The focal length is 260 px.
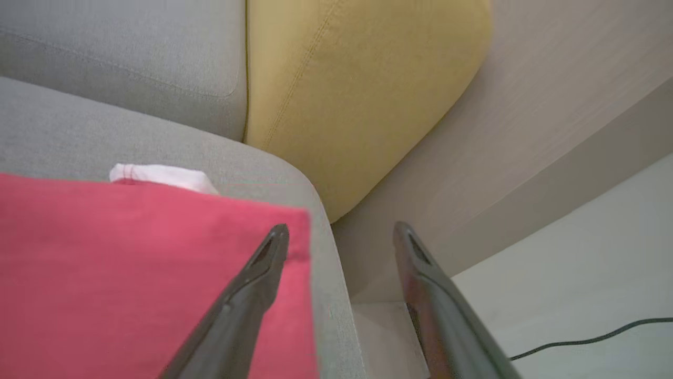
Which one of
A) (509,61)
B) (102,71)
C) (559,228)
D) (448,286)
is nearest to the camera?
(448,286)

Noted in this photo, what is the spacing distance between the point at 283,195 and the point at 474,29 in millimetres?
369

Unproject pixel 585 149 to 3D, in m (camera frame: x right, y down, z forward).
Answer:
(0.342, -0.083, 0.341)

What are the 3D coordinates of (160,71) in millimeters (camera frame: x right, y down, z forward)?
(-266, -209, 380)

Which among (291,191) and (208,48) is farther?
(208,48)

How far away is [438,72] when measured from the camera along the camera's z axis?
1.292 feet

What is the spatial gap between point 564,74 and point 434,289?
0.46 meters

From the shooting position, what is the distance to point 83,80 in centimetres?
33.1

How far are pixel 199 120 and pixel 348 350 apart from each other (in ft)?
1.34

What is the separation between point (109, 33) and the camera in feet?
1.16

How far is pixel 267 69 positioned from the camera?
445 millimetres

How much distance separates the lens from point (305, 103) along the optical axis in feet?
1.33

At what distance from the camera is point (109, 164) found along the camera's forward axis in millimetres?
226

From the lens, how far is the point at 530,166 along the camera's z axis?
378 mm

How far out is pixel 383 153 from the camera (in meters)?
0.51

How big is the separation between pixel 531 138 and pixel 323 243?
347 mm

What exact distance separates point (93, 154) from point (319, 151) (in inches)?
12.39

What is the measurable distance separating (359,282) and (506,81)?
1.649 ft

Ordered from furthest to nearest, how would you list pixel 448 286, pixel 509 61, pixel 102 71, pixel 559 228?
1. pixel 559 228
2. pixel 509 61
3. pixel 102 71
4. pixel 448 286

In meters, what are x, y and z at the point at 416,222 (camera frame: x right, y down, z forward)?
(0.161, 0.024, 0.524)

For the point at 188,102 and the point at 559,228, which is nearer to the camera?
the point at 188,102

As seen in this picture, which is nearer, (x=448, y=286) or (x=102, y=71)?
(x=448, y=286)

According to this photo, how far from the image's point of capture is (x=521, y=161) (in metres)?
0.39
